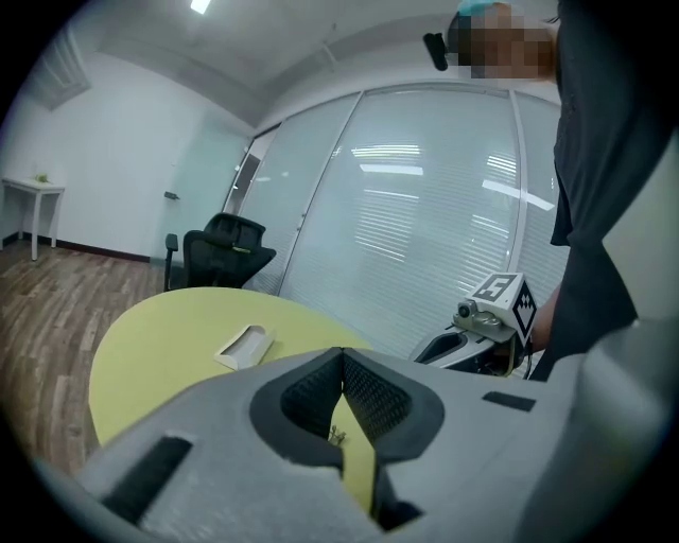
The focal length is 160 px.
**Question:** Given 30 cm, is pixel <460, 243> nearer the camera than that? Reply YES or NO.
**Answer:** NO

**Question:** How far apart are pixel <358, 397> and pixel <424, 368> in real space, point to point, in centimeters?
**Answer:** 4.4 cm

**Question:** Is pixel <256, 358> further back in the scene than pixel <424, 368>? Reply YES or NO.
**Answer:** YES

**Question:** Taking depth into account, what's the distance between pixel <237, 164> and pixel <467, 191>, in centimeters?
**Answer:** 290.2 cm

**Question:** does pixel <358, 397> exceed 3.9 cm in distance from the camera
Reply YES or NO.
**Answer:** YES

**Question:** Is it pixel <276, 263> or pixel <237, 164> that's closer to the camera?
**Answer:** Pixel <276, 263>

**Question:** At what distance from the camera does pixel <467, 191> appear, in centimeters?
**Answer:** 53.0 cm

